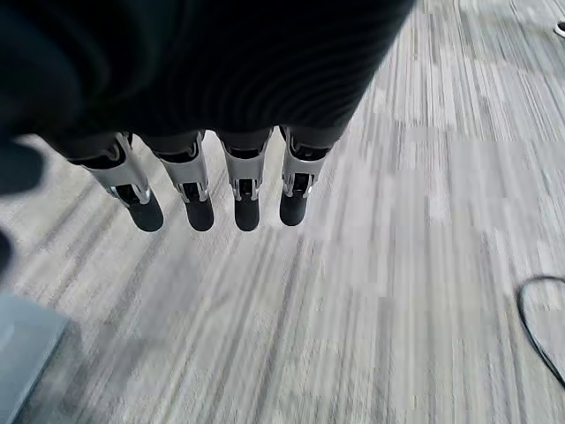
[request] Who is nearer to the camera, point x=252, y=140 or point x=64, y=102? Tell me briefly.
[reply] Should be point x=64, y=102.
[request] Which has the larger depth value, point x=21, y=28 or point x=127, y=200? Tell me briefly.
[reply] Probably point x=127, y=200.
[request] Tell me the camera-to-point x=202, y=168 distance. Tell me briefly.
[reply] It's 11.7 centimeters away.
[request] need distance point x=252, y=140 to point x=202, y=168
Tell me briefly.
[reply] It comes to 4.4 centimeters.
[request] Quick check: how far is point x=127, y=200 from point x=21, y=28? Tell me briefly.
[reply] Roughly 8.8 centimeters in a straight line.
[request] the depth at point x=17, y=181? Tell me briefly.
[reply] 6.0 centimeters.
